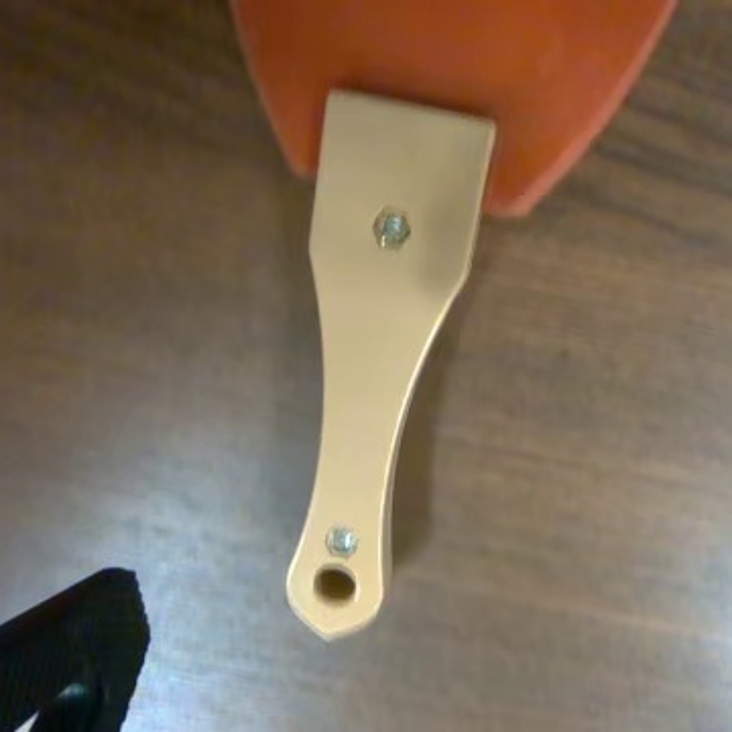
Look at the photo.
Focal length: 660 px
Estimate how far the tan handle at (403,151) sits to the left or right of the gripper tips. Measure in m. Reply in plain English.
The lateral move that lines the hand up with the tan handle at (403,151) is 0.011 meters to the left.
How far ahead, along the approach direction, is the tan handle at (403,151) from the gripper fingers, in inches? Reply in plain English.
Projected onto the approach axis, the distance from the fingertips to the tan handle at (403,151) comes to 2.6 inches.
